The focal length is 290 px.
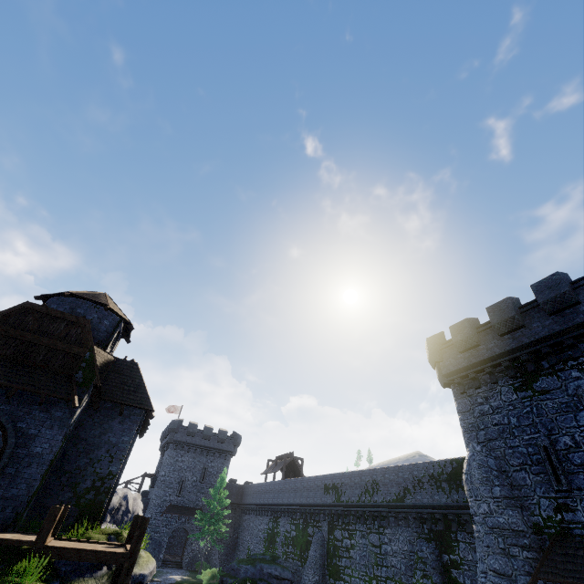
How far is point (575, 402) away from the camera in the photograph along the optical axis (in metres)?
12.9

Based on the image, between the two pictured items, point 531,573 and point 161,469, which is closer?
point 531,573

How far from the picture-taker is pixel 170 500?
1629 inches

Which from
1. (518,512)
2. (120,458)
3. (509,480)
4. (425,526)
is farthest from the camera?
(425,526)

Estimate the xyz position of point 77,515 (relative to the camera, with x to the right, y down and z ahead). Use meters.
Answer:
(-10.48, 10.88, 14.24)

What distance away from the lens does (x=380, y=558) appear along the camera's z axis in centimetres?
2200

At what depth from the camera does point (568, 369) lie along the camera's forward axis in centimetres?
1355

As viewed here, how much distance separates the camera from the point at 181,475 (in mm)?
43438

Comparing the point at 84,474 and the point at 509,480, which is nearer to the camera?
the point at 509,480

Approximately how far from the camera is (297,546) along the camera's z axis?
3109 cm

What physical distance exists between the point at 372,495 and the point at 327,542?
8.27 m

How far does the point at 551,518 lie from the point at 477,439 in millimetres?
4073

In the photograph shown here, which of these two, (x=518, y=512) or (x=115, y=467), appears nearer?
(x=518, y=512)

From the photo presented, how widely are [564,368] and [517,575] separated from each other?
8944mm

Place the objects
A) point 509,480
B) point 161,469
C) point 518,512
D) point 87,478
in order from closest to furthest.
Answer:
point 518,512 → point 509,480 → point 87,478 → point 161,469

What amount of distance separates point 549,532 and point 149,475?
49.2 m

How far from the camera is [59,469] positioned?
14.8m

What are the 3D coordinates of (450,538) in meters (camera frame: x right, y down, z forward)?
(9.87, 15.39, 18.20)

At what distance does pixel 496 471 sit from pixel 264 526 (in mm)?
35718

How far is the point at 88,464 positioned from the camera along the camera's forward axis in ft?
50.5

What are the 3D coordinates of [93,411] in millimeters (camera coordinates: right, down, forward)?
(-11300, 6832, 16625)

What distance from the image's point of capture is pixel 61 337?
50.1 ft

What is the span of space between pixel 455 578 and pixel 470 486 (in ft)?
24.0
